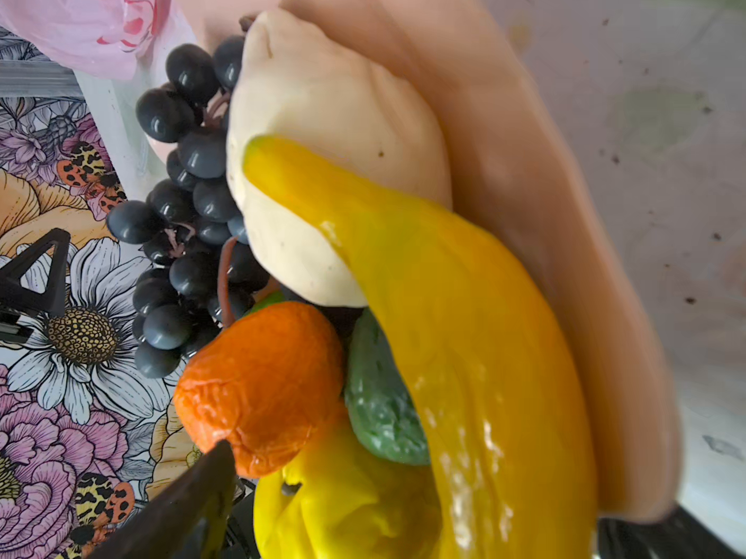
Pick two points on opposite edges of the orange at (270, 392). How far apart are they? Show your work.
Real span ≈ 4.0 cm
Edge pixels: (220, 334), (309, 438)
Span in pixels = sqrt((309 - 220)^2 + (438 - 334)^2) = 137 px
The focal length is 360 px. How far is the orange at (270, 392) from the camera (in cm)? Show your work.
Depth = focal length * real span / span in pixels = 360 * 4.0 / 137 = 10.5 cm
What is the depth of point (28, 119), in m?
0.657
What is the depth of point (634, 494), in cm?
7.5
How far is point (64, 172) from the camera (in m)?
0.664
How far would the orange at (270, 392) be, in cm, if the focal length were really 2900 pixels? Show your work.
Depth = focal length * real span / span in pixels = 2900 * 4.0 / 137 = 84.7 cm
